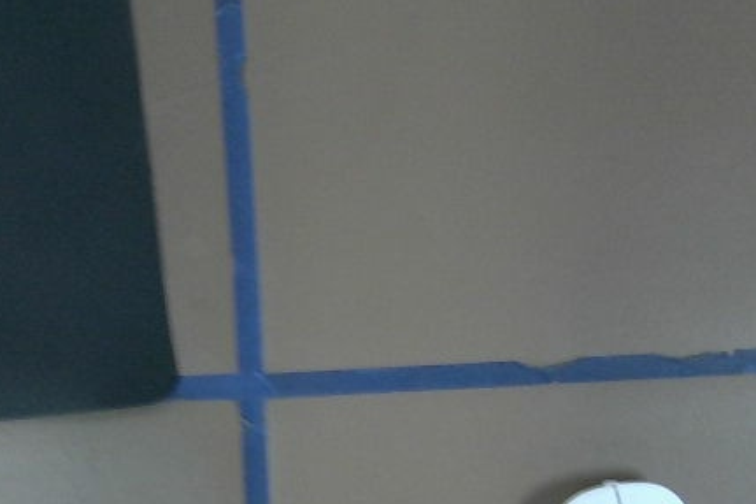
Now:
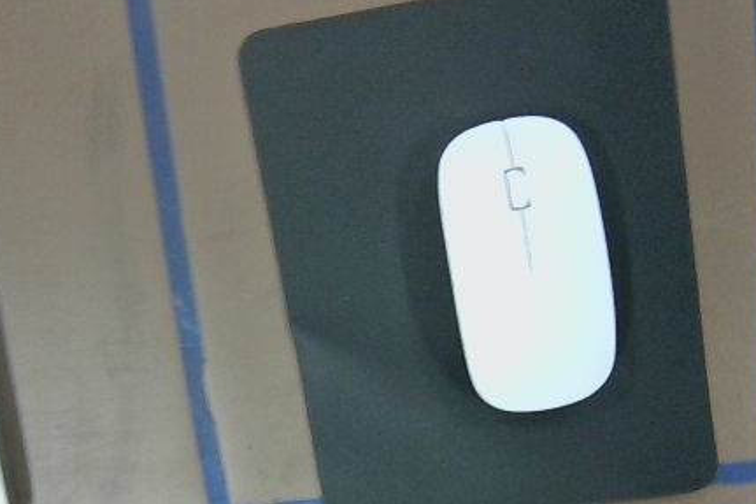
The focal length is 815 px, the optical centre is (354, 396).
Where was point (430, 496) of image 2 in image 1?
out of view
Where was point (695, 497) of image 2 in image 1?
[162, 411]
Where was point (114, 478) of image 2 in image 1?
out of view
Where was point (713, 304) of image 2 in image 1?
[168, 198]
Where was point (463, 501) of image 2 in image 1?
out of view
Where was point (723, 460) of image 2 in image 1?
[189, 372]
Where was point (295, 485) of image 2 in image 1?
out of view
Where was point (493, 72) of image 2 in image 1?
out of view
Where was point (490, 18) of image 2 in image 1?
out of view
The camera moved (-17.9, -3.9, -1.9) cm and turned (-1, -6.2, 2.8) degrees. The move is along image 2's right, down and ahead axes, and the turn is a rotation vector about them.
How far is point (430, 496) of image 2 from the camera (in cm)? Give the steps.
Same point in image 1: out of view, so can't triangulate
Estimated depth: about 33.9 cm
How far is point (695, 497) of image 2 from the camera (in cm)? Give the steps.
Same point in image 1: (162, 411)
Lens distortion: small
Corrected for the turn = (162, 411) rotated by (1, 6.2, -2.8) degrees = (254, 404)
Shift in x = 254 - 695 = -441 px
Pixels from centre = 254 - 354 = -100 px
Depth = (focal length * move right - pixels from centre * move ahead) / shift = (815 * (-17.9) - (-100) * (-1.9)) / (-441) = (-14588.5 - 190) / (-441) = -14778.5 / (-441) = 33.5 cm
